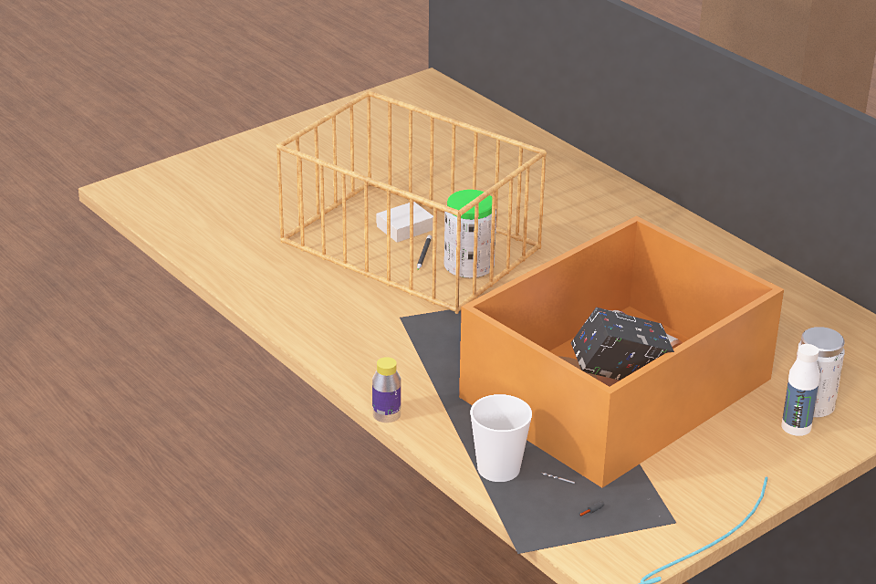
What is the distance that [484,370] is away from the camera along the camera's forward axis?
263.6 centimetres

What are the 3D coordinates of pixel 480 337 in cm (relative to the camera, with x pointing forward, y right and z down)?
(261.1, 6.4, 6.8)

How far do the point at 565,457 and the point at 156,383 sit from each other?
180.8 centimetres

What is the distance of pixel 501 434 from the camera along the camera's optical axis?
2.48 meters

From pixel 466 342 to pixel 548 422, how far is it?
0.18 m

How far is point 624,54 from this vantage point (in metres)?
3.20

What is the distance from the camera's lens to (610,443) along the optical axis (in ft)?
8.18

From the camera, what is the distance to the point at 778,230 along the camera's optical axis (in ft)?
9.97

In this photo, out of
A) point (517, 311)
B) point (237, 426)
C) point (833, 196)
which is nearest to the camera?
point (517, 311)

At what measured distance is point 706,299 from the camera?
2.79 metres

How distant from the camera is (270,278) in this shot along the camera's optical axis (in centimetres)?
299.0

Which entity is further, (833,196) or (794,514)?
(833,196)

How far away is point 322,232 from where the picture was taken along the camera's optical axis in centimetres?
301.2

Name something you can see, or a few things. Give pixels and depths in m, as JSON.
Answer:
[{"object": "box", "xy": [618, 344], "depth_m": 2.488}]

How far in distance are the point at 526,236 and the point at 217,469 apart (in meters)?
1.19

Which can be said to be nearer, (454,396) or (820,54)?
(454,396)

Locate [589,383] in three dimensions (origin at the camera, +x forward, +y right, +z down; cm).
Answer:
(246.3, 21.4, 13.0)

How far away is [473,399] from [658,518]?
37.0 cm
